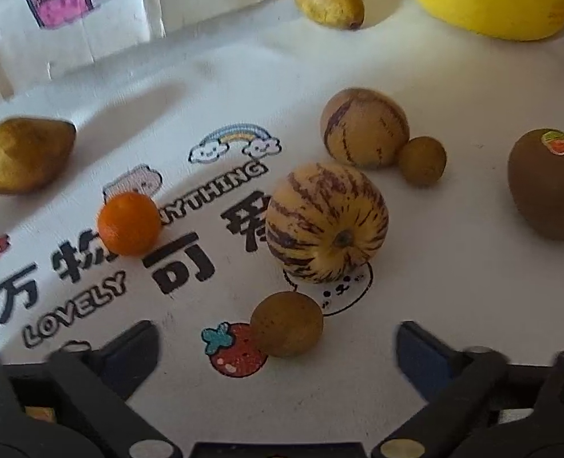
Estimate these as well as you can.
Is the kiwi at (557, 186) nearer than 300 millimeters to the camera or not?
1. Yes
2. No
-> 1
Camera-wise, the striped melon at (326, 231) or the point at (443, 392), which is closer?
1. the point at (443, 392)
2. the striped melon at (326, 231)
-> 1
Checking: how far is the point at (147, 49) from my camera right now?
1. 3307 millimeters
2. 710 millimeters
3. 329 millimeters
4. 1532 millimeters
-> 3
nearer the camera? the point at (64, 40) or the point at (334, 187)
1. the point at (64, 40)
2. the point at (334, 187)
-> 2
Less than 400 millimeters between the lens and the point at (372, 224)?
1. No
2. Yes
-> 2
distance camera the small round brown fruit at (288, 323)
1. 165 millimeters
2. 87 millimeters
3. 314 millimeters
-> 1
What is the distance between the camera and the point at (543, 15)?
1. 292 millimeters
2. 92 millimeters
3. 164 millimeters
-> 1
